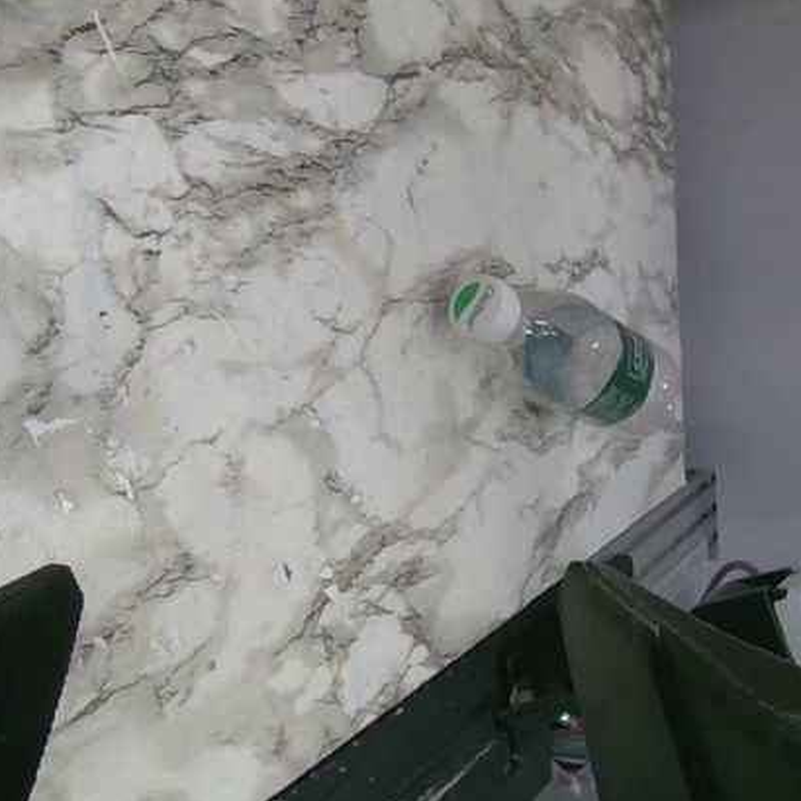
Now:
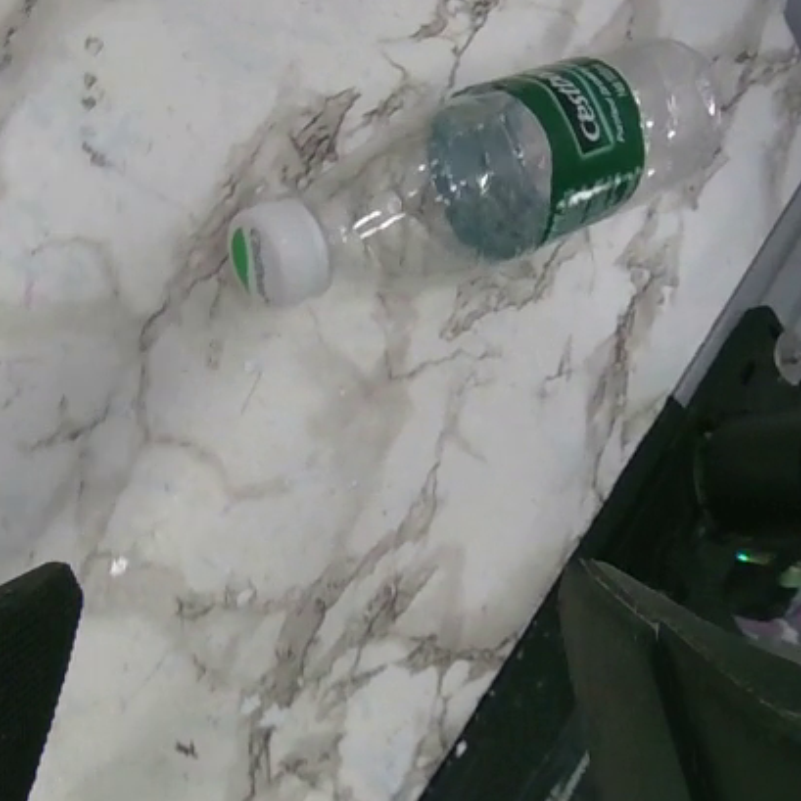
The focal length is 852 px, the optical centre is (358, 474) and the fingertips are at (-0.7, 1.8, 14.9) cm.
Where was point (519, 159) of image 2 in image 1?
[593, 349]
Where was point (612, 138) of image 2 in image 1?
[641, 374]
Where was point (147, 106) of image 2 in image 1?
[439, 195]
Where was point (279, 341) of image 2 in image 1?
[433, 366]
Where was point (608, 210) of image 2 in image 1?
[610, 420]
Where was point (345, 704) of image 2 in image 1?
[365, 619]
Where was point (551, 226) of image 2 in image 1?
[596, 399]
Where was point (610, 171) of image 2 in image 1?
[632, 392]
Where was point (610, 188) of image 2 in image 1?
[625, 403]
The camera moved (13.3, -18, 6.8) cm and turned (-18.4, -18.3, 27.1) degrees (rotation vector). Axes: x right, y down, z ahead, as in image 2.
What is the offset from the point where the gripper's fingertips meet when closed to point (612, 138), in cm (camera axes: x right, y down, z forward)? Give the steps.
Match in image 1: (641, 374)
Lens distortion: small
With the camera's turn undone = (641, 374) rotated by (18.4, 18.3, -27.1) degrees = (864, -206)
Disparity in y = -206 - 138 = -344 px
Pixels from centre = -206 - 474 = -680 px
Depth = (focal length * move down - pixels from centre * move ahead) / disparity = (852 * (-18) - (-680) * 6.8) / (-344) = (-15336 - (-4624)) / (-344) = -10712 / (-344) = 31.1 cm
Right of the camera = (x - centre x) * depth / focal length = (612 - 358) * 31.1 / 852 = 9.3 cm
Down from the camera = (y - centre y) * depth / focal length = (138 - 474) * 31.1 / 852 = -12.3 cm
Offset = (right, down, depth) - fingertips = (9.3, -12.3, 31.1) - (-0.7, 1.8, 14.9) = (10.0, -14.1, 16.2) cm
Is that point where the fingertips would close? no
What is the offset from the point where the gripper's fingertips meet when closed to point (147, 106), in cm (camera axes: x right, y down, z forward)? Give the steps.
Match in image 1: (439, 195)
Lens distortion: small
With the camera's turn undone = (439, 195) rotated by (18.4, 18.3, -27.1) degrees = (513, -262)
Disparity in y = -262 - 106 = -368 px
Pixels from centre = -262 - 474 = -736 px
Depth = (focal length * move down - pixels from centre * move ahead) / disparity = (852 * (-18) - (-736) * 6.8) / (-368) = (-15336 - (-5004.8)) / (-368) = -10331.2 / (-368) = 28.1 cm
Right of the camera = (x - centre x) * depth / focal length = (147 - 358) * 28.1 / 852 = -7.0 cm
Down from the camera = (y - centre y) * depth / focal length = (106 - 474) * 28.1 / 852 = -12.1 cm
Offset = (right, down, depth) - fingertips = (-7.0, -12.1, 28.1) - (-0.7, 1.8, 14.9) = (-6.3, -13.9, 13.2) cm
Is that point where the fingertips would close? no
